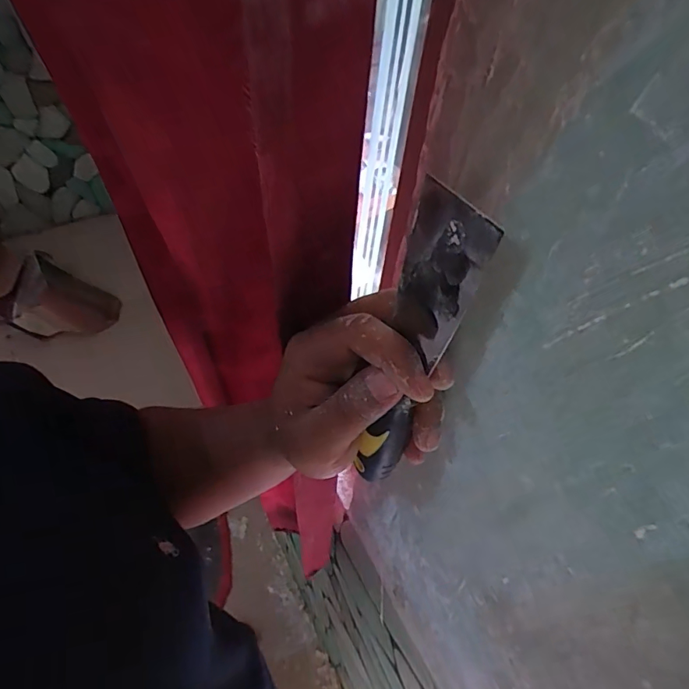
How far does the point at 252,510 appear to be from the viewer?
145.7cm

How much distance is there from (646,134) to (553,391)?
91 mm

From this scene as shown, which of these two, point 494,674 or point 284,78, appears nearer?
point 284,78

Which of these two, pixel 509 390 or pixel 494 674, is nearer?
pixel 509 390

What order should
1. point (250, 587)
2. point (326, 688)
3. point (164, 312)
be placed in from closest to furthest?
point (164, 312), point (326, 688), point (250, 587)

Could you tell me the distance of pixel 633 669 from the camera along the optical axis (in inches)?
7.50

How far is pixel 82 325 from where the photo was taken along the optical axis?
1.800 m

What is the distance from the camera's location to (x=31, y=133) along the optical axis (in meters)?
1.701

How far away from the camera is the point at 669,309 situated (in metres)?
0.126

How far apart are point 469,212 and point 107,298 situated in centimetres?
189.5

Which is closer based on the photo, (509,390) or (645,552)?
(645,552)

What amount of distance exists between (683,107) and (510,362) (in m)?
0.103

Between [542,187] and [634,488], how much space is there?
10.3 cm

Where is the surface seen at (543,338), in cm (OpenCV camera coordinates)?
(7.1, -0.2, 17.0)

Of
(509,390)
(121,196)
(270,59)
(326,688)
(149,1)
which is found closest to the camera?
(270,59)

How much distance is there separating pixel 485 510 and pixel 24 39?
1.933 metres

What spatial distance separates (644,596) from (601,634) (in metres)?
0.044

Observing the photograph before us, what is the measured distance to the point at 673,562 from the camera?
0.510ft

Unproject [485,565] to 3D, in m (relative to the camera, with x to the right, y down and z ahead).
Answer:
(0.081, 0.127, 0.275)

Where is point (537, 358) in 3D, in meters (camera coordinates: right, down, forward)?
(0.072, 0.005, 0.178)

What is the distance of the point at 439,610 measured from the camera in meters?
0.376

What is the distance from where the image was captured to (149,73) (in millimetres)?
204

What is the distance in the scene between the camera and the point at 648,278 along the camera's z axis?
129mm
